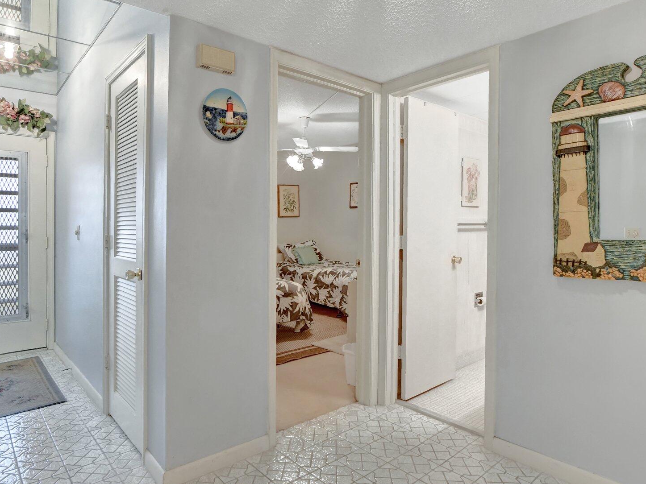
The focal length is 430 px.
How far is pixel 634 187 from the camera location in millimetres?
1873

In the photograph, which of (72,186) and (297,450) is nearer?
(297,450)

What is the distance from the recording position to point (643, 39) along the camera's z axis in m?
1.84

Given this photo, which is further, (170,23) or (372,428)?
(372,428)

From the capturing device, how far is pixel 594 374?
6.57 ft

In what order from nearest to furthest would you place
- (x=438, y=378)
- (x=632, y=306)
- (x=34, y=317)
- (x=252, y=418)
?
(x=632, y=306) → (x=252, y=418) → (x=438, y=378) → (x=34, y=317)

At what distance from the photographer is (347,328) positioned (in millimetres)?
4495

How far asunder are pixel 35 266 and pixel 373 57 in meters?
3.48

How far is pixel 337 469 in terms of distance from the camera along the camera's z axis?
214cm

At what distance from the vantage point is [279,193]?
7.49m

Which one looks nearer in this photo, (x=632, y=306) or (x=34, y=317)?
(x=632, y=306)

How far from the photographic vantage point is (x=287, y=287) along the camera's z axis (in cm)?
469

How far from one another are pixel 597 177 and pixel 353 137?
3.80m

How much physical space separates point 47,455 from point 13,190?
2.61 m

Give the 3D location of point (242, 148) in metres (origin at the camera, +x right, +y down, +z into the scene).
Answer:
(-0.41, -0.48, 2.17)

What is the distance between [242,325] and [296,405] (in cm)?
98

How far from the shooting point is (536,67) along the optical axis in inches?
84.6

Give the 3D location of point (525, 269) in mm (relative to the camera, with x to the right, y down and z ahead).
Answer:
(1004, 137, 2221)

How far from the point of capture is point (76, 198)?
3.18 metres

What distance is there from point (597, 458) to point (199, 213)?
210 centimetres

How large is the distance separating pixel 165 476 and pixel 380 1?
2.28 meters

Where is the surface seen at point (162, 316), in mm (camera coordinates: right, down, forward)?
(-737, 340, 1940)

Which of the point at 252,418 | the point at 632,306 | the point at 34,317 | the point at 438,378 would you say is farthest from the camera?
the point at 34,317
